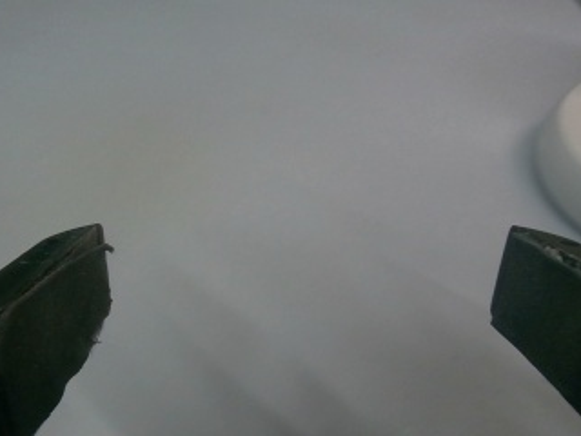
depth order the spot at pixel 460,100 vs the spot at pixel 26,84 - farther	spot at pixel 26,84
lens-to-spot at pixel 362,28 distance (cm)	31.6
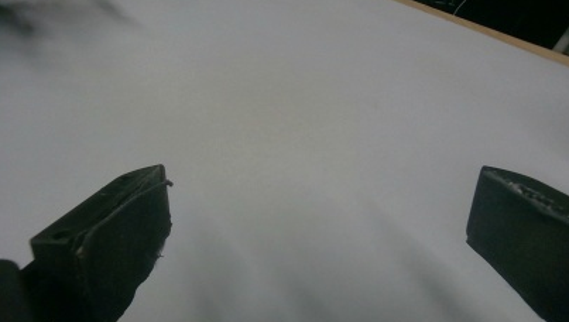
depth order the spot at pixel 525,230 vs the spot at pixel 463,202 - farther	spot at pixel 463,202
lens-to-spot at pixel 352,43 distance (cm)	33.4
